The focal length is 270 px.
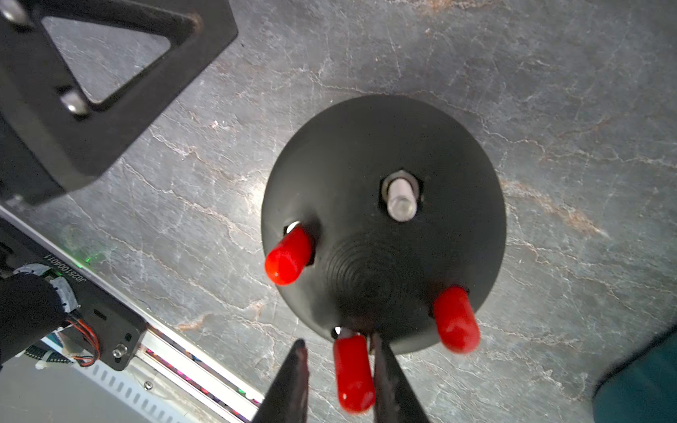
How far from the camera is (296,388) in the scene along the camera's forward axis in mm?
83

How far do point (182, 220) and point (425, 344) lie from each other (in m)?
0.218

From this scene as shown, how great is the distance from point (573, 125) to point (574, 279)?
0.338 feet

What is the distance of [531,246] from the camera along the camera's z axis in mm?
195

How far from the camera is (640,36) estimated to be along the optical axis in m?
0.153

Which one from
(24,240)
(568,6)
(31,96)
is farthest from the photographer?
(24,240)

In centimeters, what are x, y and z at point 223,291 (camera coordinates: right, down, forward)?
(-10.6, 6.9, 25.0)

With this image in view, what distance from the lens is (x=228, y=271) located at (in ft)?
0.795

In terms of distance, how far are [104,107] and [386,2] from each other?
6.37 inches

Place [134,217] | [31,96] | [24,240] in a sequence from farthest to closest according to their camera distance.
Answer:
1. [24,240]
2. [134,217]
3. [31,96]

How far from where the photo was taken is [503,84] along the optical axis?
6.69 inches

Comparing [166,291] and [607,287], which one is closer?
[607,287]

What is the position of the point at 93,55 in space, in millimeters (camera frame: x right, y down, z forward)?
(-191, -113, 206)

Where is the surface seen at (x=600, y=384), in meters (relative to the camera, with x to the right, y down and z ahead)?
(0.208, 0.128, 0.217)

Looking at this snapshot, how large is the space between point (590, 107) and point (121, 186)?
35.7cm

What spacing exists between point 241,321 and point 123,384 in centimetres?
17.9

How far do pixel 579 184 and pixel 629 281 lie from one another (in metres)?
0.079

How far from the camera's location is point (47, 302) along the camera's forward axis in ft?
0.806

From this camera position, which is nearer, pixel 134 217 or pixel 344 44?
pixel 344 44

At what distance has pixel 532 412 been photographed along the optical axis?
0.235m

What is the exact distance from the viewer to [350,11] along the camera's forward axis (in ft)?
0.561

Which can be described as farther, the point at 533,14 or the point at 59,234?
the point at 59,234

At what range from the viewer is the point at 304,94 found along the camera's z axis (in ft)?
0.622
